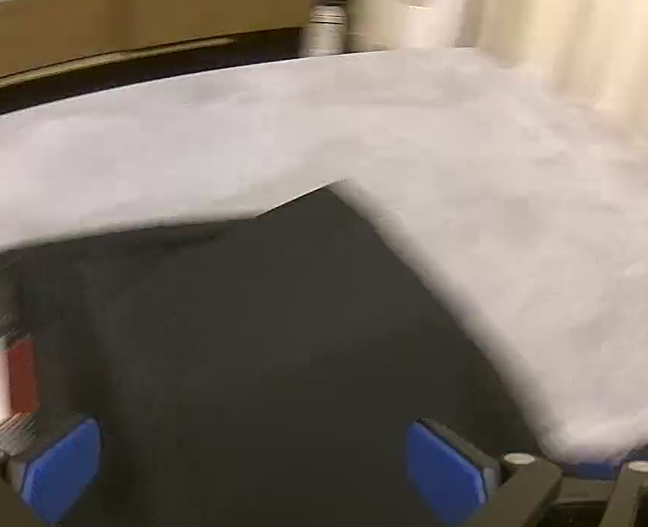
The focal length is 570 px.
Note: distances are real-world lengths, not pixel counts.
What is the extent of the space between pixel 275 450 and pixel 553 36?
180.5 centimetres

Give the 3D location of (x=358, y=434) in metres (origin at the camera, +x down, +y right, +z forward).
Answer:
(0.075, 0.016, 0.244)

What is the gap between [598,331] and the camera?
323 mm

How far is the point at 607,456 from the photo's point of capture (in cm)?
25.5

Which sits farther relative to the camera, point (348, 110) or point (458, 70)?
point (458, 70)

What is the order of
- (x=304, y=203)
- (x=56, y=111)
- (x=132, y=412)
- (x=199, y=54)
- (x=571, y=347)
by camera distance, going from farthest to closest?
(x=199, y=54), (x=56, y=111), (x=304, y=203), (x=571, y=347), (x=132, y=412)

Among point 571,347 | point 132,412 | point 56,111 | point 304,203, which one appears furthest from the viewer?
point 56,111

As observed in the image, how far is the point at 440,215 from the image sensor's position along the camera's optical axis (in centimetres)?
38.6

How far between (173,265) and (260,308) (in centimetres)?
5.7

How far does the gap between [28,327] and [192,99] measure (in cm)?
28.1

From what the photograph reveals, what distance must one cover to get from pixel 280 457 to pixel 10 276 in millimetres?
181

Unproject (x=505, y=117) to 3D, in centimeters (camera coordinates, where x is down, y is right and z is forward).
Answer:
(-14.5, 18.4, 53.6)

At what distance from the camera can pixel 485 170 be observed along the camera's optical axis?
447 millimetres

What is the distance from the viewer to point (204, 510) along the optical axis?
205 millimetres

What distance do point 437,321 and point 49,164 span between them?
292 mm

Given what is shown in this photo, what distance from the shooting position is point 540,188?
0.439m

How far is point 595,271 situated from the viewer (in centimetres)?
36.7

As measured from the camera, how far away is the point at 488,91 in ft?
1.909

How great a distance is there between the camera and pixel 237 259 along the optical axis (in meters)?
0.321

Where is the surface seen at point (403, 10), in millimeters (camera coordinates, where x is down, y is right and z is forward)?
(-811, 272, 1689)

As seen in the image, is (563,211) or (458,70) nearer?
(563,211)

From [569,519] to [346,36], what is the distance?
195.4cm
